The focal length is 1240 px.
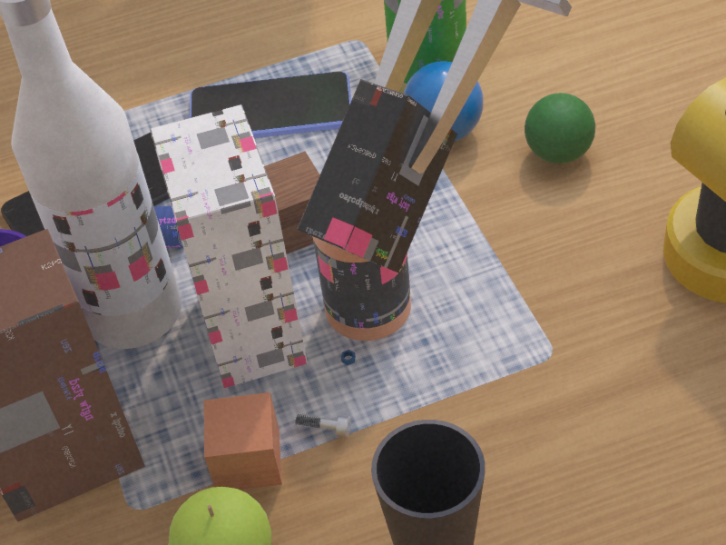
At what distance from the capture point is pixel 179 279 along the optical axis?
970mm

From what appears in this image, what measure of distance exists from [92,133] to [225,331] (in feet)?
0.537

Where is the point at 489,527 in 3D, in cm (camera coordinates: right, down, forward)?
(8.2, 16.6, 81.0)

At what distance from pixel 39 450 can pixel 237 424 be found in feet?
0.418

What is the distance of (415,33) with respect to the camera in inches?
25.65

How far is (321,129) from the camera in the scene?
1.063m

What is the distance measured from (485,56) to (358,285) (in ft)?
0.875

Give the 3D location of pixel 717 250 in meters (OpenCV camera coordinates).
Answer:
(0.256, -0.016, 0.899)

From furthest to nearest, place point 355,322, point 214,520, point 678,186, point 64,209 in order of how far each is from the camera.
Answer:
point 678,186 → point 355,322 → point 64,209 → point 214,520

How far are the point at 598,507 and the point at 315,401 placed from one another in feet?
0.690

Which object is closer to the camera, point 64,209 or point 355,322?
point 64,209

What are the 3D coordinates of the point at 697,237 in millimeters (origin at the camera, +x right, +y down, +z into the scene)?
(244, -25, 909)

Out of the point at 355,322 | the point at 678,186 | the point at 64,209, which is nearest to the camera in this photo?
the point at 64,209

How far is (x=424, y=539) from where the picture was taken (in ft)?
2.354

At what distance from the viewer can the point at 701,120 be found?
33.21 inches

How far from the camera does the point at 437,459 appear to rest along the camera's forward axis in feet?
2.482

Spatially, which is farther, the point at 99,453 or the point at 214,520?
the point at 99,453

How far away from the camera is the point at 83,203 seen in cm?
81.0

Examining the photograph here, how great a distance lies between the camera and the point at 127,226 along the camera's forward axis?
0.843 meters

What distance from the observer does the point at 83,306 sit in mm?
902

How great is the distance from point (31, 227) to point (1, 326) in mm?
307

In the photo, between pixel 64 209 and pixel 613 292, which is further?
pixel 613 292

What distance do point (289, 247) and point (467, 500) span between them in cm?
33.3
